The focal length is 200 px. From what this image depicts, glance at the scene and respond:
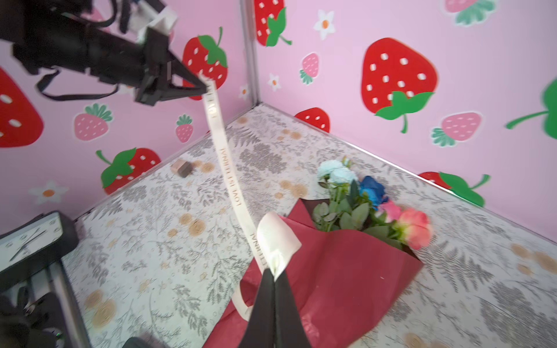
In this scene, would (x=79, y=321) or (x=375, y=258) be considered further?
(x=79, y=321)

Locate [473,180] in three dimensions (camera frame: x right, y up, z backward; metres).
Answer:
(0.481, -0.026, -0.472)

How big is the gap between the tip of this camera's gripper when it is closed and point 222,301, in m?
0.337

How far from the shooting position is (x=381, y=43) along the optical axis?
0.459 meters

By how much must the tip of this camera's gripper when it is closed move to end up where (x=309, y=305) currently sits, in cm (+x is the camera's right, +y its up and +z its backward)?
(5.2, -14.0, -19.8)

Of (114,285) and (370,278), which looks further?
(114,285)

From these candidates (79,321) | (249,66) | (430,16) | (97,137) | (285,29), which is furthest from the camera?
(249,66)

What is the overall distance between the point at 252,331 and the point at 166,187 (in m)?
0.563

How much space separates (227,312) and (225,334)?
0.027 m

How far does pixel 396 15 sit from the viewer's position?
415mm

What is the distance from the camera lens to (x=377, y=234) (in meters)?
0.404

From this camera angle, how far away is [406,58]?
443 millimetres

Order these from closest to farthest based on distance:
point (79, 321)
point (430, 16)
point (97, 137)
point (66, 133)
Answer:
point (79, 321)
point (430, 16)
point (66, 133)
point (97, 137)

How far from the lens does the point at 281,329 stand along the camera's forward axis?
0.199 feet

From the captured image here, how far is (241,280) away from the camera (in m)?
0.379

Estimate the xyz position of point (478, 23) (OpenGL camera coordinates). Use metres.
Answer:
(0.362, 0.243, -0.347)

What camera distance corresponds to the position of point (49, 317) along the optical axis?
0.346m

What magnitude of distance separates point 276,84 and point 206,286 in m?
0.644

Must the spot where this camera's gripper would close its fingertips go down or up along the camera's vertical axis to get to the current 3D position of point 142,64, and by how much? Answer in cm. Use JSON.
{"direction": "up", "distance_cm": 18.4}

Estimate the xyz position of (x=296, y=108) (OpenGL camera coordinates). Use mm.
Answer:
(82, 213, -736)

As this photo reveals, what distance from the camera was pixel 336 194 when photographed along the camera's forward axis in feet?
1.584

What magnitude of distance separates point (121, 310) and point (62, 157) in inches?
14.44

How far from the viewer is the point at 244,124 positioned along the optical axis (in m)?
0.721

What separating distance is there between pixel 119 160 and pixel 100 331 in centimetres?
39.1

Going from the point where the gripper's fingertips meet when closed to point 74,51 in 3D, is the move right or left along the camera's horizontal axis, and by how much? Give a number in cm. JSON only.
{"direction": "left", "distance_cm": 22.9}

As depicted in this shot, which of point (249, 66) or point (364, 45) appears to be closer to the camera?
point (364, 45)

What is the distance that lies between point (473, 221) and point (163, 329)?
67.2 cm
